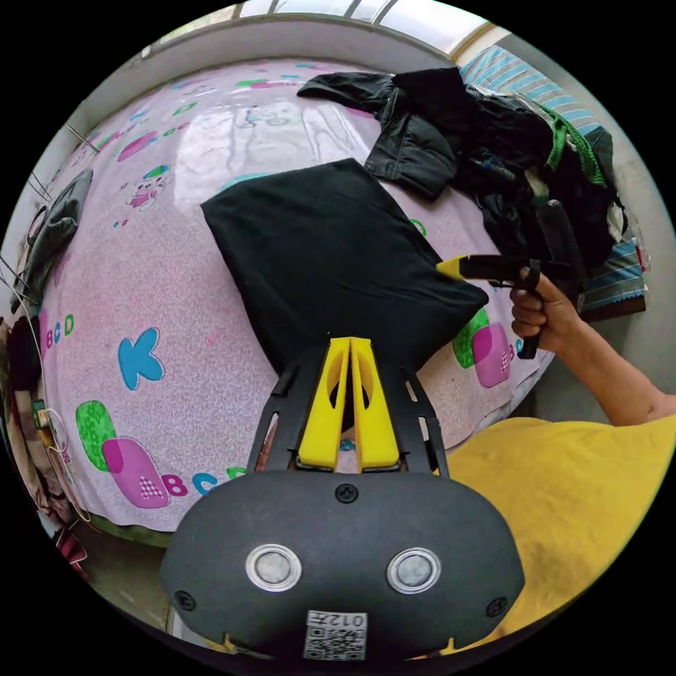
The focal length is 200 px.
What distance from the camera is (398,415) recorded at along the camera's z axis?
0.248 feet

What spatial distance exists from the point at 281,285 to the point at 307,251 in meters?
0.05

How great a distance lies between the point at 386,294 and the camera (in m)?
0.23

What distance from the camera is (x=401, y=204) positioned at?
29.7 cm

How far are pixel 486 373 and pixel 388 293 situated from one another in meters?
0.26

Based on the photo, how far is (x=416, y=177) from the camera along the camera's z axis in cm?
28.6

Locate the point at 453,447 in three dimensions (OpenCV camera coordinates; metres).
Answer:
(0.187, 0.175, 0.274)

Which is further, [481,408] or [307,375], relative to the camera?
[481,408]

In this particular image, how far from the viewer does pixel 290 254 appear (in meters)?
0.20

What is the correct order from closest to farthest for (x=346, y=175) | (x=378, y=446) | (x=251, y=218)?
(x=378, y=446) → (x=251, y=218) → (x=346, y=175)

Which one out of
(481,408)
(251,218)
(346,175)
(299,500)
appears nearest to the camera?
(299,500)

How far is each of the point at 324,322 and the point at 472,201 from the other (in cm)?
54.7

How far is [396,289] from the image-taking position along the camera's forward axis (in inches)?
9.31

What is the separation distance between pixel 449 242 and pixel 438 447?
384mm

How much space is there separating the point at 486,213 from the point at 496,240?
0.249 feet

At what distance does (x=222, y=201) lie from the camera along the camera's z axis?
17.2cm

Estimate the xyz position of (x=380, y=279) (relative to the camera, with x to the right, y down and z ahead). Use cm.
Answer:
(4.7, -7.7, 23.2)

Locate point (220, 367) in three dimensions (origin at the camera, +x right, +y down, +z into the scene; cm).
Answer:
(-14.4, 2.9, 20.8)

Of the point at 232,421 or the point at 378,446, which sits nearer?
the point at 378,446

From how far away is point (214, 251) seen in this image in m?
0.21

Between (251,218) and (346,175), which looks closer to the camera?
(251,218)

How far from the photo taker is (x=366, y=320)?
8.60 inches

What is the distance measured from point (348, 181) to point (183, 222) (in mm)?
249
